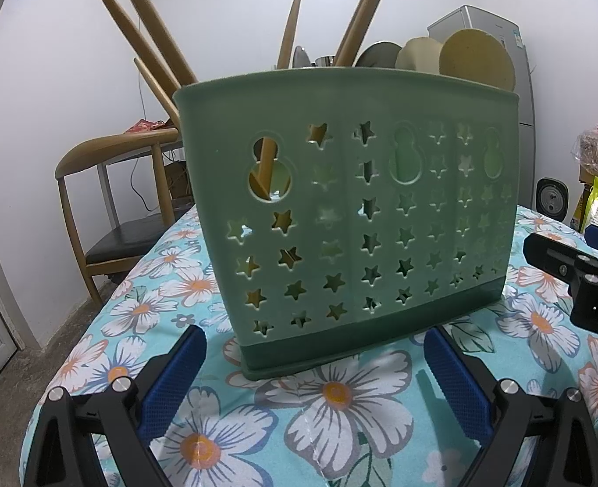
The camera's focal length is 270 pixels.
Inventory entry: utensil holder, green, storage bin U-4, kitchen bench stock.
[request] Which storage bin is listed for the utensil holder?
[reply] The utensil holder is listed in storage bin U-4.
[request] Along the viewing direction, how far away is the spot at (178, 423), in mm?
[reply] 96
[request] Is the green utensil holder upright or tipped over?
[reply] The green utensil holder is upright.
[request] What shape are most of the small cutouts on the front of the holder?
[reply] Most of the small cutouts are star-shaped.
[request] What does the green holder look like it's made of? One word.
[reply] Plastic
